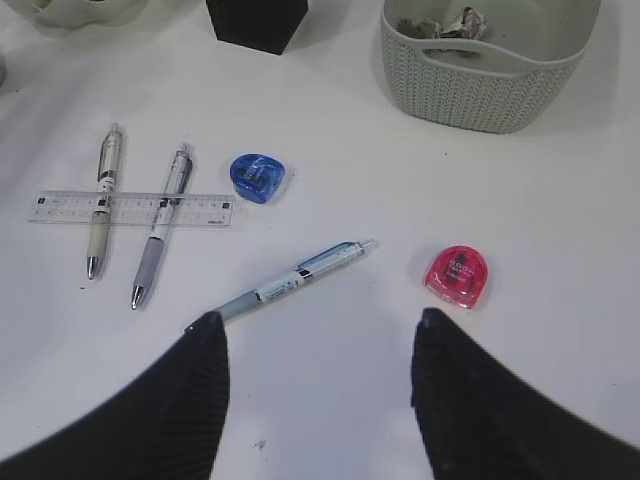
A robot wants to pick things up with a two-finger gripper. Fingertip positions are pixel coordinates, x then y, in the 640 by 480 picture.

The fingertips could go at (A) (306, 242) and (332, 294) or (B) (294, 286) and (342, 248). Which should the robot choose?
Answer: A

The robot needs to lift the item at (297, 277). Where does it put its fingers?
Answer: [[285, 259], [308, 300]]

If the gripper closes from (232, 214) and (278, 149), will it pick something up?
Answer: Yes

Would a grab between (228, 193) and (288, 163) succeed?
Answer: Yes

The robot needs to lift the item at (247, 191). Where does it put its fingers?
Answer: [[222, 191], [297, 168]]

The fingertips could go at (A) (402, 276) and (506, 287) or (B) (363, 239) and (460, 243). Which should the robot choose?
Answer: A

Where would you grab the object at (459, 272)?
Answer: [[417, 260], [497, 295]]

